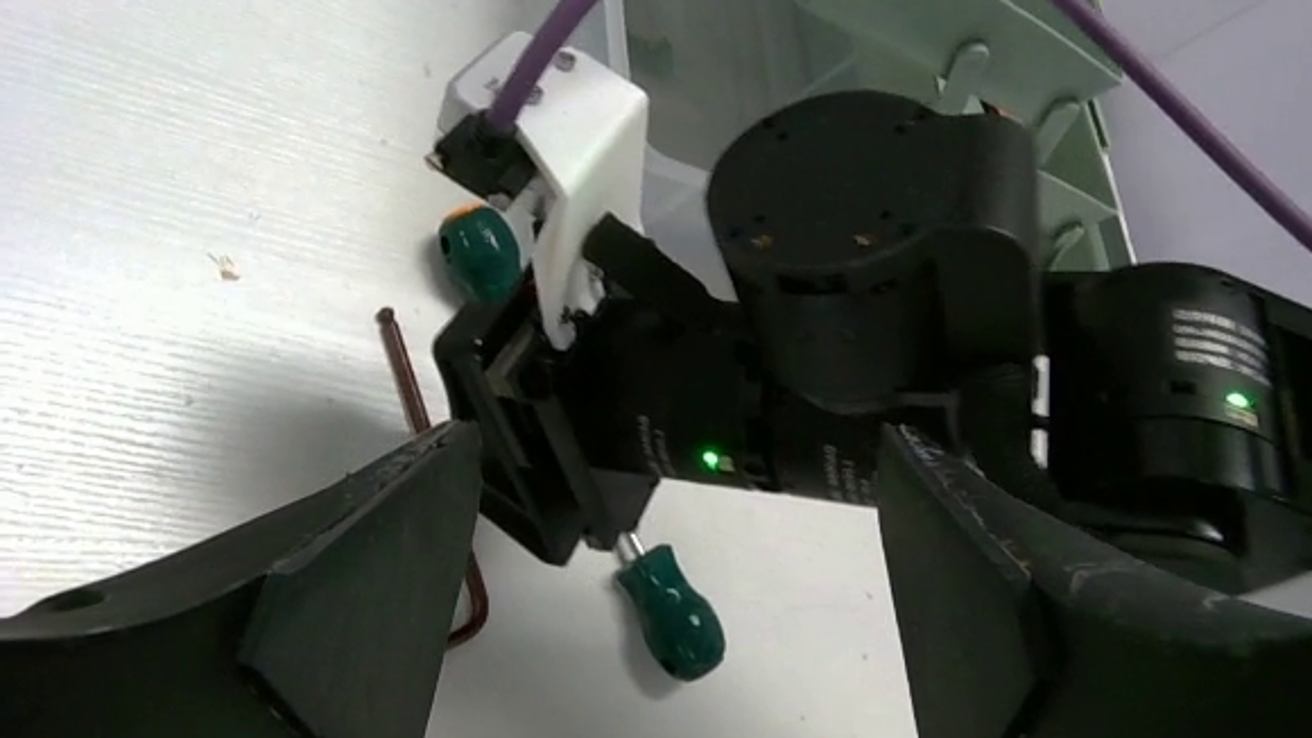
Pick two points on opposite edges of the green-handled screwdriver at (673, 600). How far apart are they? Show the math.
Real span ≈ 2.7 cm
Endpoints: (639, 618), (693, 591)
Span in the image = sqrt((693 - 639)^2 + (618 - 591)^2) = 60 px
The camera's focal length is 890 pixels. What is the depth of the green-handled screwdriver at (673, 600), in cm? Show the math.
Distance from the camera = focal length * real span / span in the image = 890 * 2.7 / 60 = 40.0 cm
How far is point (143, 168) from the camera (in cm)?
34.6
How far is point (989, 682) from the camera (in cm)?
8.9
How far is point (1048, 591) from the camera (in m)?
0.08
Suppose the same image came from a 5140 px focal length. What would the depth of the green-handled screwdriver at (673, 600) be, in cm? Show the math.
Distance from the camera = focal length * real span / span in the image = 5140 * 2.7 / 60 = 231.3 cm
